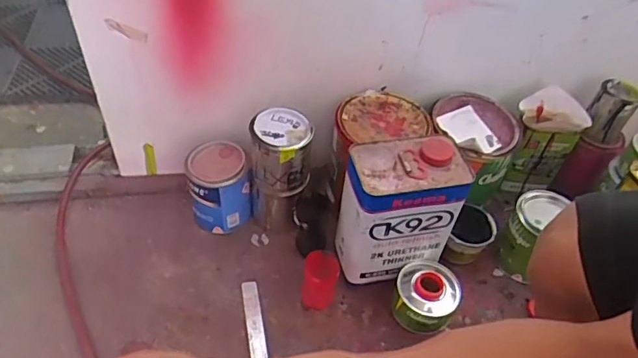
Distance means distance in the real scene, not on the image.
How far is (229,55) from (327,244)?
1.284 ft

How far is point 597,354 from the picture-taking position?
1.067ft

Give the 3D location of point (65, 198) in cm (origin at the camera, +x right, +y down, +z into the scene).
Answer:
(-47.2, 3.7, 94.7)

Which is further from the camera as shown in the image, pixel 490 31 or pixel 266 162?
pixel 490 31

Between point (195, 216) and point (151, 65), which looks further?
point (195, 216)

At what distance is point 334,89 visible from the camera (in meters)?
0.96

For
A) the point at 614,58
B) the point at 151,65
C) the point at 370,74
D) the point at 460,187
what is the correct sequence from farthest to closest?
the point at 614,58, the point at 370,74, the point at 151,65, the point at 460,187

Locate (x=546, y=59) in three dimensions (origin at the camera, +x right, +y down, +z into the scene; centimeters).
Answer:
(43.2, -22.8, 96.8)

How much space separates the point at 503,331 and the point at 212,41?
734 millimetres

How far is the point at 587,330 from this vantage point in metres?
0.34

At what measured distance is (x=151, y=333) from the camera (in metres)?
0.81

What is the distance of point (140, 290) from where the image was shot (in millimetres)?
845

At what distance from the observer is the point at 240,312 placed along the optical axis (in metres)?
0.83

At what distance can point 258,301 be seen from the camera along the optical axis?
0.83 metres

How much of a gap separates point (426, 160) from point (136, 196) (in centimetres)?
56.4

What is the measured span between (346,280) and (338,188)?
6.55 inches

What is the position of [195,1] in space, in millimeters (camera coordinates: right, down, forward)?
(-197, -285, 816)

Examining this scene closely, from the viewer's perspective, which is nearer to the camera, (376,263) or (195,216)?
(376,263)

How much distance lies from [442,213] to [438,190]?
5.8 cm

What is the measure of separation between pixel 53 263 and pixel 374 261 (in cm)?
54.3

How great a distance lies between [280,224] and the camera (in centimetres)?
93.2

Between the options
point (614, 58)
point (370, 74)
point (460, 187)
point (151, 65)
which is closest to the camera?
point (460, 187)

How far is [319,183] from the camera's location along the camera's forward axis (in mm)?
1054
